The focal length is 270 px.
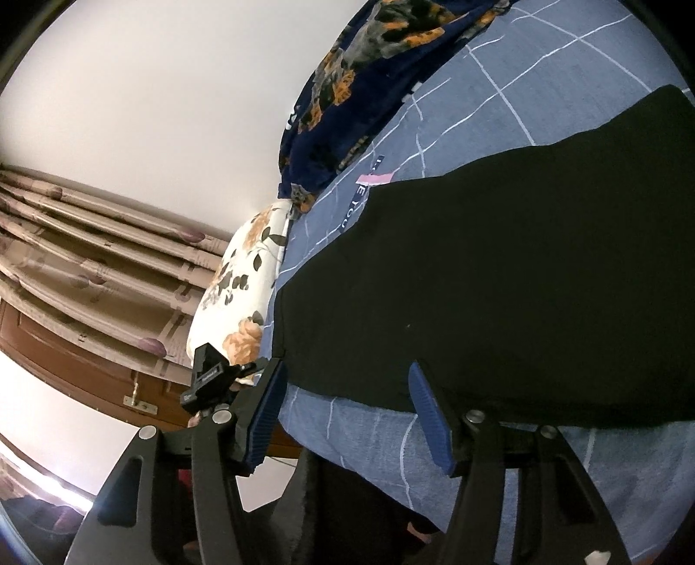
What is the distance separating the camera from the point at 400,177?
0.301 metres

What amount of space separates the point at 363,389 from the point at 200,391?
0.286 m

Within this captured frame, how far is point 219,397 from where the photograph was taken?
0.393 m

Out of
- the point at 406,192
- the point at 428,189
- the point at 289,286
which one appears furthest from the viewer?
the point at 289,286

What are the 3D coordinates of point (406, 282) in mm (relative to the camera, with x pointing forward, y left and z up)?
(218, -50, 10)

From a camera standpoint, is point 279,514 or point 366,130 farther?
point 366,130

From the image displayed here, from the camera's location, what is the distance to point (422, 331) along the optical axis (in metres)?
0.186

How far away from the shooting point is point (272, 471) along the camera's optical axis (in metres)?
1.125

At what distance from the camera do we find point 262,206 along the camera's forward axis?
96.9 cm

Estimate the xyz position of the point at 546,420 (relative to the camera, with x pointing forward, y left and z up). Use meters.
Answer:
(0.092, -0.097, -0.061)

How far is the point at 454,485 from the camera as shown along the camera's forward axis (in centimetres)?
12.0

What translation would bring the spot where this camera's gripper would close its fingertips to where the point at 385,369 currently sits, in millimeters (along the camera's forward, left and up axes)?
(82, -31, -24)

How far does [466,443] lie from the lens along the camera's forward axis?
0.217 ft

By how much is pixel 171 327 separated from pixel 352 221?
101.5 cm

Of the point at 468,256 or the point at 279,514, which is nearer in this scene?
the point at 468,256

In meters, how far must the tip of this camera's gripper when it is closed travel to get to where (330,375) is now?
0.165

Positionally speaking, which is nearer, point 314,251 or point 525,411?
point 525,411

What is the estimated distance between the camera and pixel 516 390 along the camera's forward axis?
0.361 feet

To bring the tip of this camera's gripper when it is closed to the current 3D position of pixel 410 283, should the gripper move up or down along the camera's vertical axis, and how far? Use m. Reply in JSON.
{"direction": "up", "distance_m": 0.046}

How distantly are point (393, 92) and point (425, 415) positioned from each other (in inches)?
17.64

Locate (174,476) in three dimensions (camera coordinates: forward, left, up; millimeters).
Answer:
(55, 53, -56)

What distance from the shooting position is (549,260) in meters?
0.111

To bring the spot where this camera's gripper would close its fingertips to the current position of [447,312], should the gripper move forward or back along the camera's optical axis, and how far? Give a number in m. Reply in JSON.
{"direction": "forward", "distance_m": 0.041}

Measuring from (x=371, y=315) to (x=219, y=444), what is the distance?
0.649 feet

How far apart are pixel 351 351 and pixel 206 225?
115.2 centimetres

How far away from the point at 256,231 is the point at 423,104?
0.697 m

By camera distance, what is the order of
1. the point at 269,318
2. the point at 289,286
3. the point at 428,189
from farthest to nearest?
the point at 269,318 > the point at 289,286 > the point at 428,189
